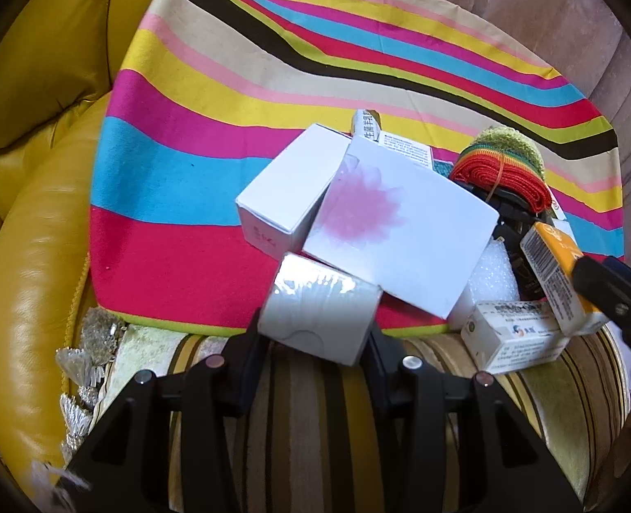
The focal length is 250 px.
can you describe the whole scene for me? a black gripper is reaching in over a pile of small boxes and other bits on a bright striped cloth. the cloth is spread over a mustard-yellow leather seat, with a brown and gold striped cushion in front.
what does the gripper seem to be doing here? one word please grasping
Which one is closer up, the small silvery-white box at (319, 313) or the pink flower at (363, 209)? the small silvery-white box
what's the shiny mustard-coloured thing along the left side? a leather sofa or armchair
